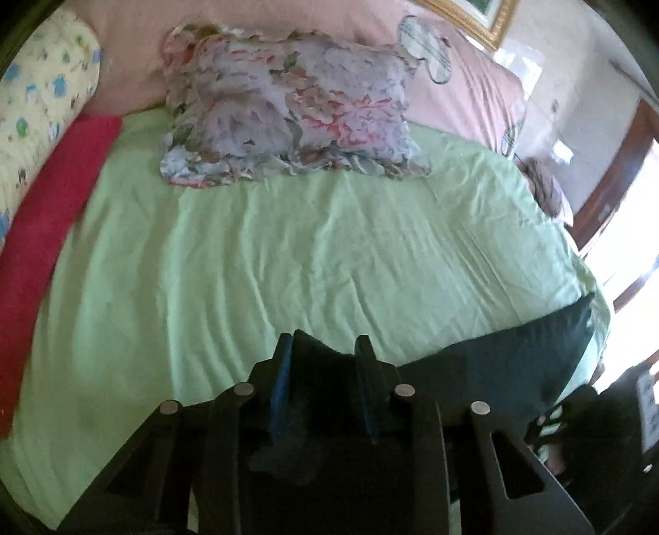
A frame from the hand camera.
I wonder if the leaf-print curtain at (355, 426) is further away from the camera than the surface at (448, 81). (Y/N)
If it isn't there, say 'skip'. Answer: skip
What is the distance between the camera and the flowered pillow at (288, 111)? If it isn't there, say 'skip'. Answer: 0.294 metres
